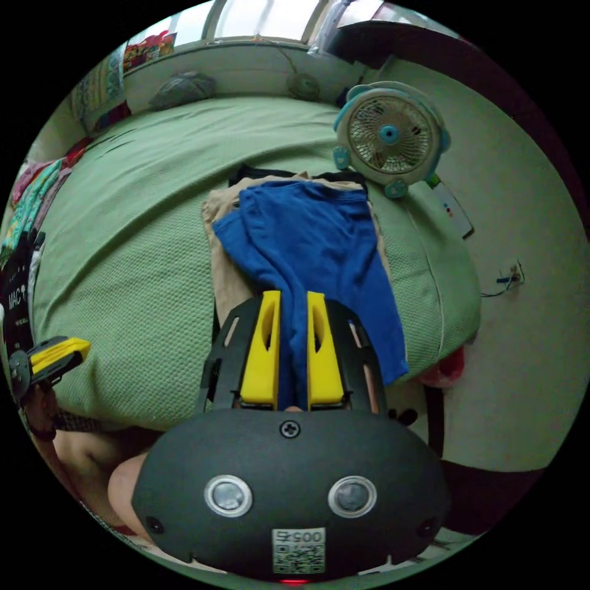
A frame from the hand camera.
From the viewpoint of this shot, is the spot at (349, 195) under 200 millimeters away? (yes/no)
No
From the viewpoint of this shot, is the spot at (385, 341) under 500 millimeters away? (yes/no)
Yes
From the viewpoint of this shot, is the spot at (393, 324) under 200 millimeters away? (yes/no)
No
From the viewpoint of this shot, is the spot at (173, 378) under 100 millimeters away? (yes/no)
No
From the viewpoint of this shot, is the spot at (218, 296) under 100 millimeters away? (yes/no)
No
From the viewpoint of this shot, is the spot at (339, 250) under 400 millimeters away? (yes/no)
Yes
